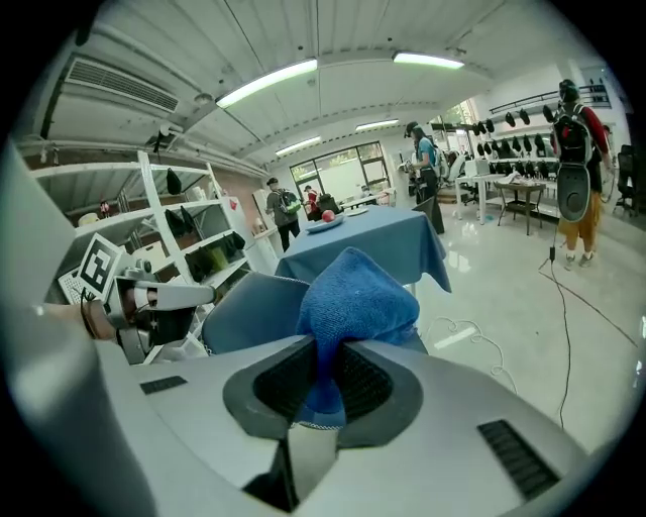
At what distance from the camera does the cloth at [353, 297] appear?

11.0 centimetres

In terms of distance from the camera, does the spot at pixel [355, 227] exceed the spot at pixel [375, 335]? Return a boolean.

true

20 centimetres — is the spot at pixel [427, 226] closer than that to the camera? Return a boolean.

false

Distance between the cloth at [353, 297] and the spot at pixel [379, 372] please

5.6 centimetres

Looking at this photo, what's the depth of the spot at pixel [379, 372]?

6.0 centimetres

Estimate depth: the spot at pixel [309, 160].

455.6 centimetres

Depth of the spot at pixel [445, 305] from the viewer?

95.7 centimetres

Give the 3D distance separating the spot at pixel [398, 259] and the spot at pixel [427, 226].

17.4 centimetres

